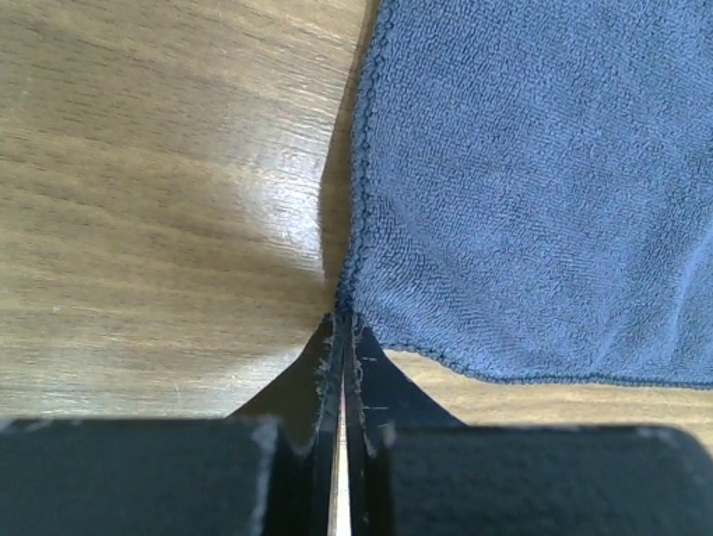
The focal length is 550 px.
d_depth(pixel column 365, row 273, pixel column 129, row 172): 1.3in
pixel column 427, row 330 depth: 6.7in
pixel column 446, row 323 depth (from camera): 6.8in
pixel column 652, row 498 z-depth: 1.2in
